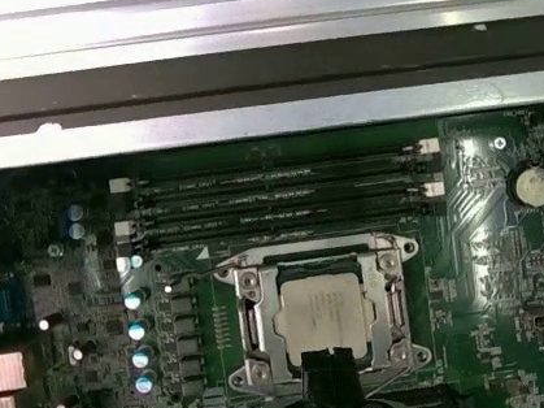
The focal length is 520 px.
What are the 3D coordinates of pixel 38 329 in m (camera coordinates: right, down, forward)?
(-0.115, 0.062, 0.263)

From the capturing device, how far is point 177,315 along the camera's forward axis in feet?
0.859

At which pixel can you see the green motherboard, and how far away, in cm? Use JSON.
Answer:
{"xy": [496, 286], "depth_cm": 25.9}

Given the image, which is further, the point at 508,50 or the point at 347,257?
the point at 347,257

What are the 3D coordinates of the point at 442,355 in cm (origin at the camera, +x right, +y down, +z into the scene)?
(8.7, 7.7, 26.2)

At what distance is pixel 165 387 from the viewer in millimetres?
266

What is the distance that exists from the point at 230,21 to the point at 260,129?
0.631 ft

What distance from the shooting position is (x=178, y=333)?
261 millimetres

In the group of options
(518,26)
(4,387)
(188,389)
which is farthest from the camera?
(188,389)

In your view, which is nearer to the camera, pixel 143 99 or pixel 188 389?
pixel 143 99

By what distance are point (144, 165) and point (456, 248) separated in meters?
0.162

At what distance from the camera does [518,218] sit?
25.6 cm

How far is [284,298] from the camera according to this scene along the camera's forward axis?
254 millimetres

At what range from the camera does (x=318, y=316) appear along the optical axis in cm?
25.4

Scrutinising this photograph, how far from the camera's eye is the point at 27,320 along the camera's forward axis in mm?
265

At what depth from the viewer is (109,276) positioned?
0.865 ft

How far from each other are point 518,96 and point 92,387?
0.244 metres

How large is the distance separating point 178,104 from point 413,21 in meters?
0.212
